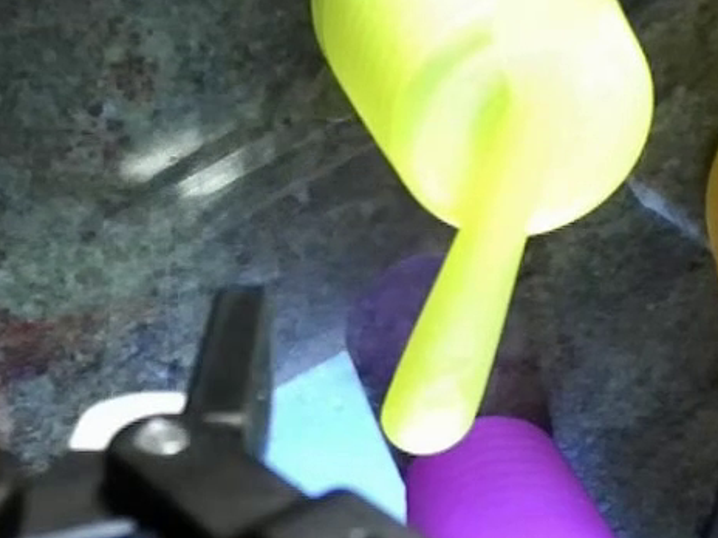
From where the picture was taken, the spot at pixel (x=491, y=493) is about 35 cm away.
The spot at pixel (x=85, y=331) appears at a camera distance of 35 cm.
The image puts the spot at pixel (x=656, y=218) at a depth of 36 cm.
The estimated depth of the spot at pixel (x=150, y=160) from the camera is 32 cm.
